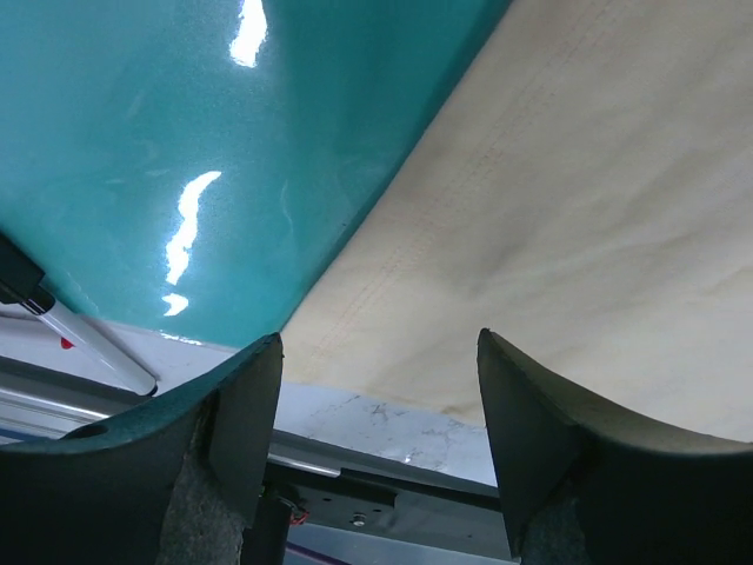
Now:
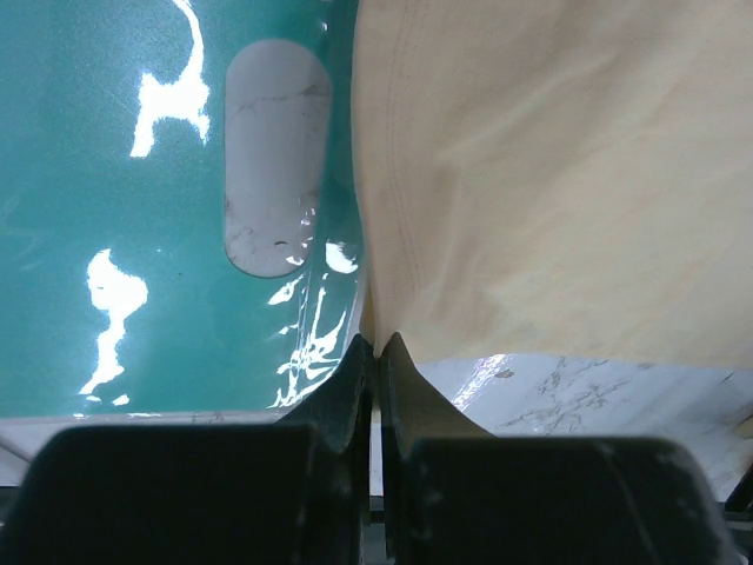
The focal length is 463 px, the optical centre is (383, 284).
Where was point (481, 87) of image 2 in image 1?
out of view
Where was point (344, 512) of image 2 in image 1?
on the gripper
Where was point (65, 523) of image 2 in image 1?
on the gripper
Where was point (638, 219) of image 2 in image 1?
out of view
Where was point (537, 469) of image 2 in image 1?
on the gripper
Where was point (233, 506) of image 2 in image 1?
on the gripper
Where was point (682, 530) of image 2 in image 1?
on the gripper
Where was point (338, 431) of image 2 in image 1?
on the gripper
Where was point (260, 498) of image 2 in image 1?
on the gripper
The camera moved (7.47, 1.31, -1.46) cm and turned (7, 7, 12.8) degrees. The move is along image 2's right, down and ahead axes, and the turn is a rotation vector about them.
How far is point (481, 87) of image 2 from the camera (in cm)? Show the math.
In image 1: out of view, so can't triangulate
Depth ~ 14.4 cm
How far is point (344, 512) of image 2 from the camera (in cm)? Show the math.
In image 1: it moves with the camera, so can't triangulate
Depth ~ 5.8 cm
